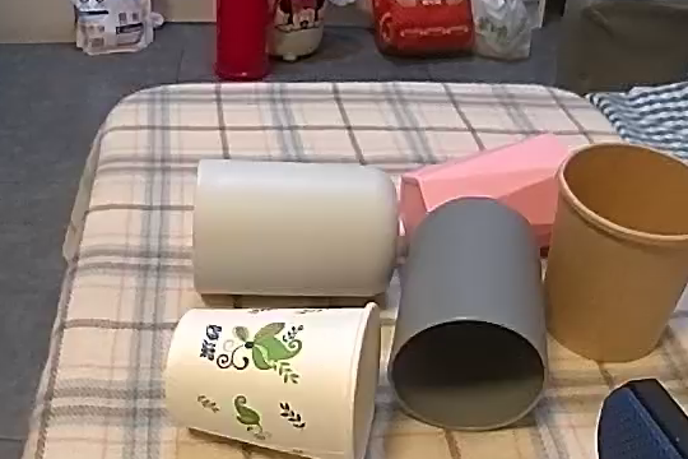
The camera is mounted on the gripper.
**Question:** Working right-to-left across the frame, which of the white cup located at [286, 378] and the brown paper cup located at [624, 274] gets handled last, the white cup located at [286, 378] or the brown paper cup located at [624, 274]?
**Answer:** The white cup.

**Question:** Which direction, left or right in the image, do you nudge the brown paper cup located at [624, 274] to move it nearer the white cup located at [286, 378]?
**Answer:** Left.

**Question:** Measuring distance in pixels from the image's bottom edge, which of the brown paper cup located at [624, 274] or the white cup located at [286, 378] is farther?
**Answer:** The brown paper cup.

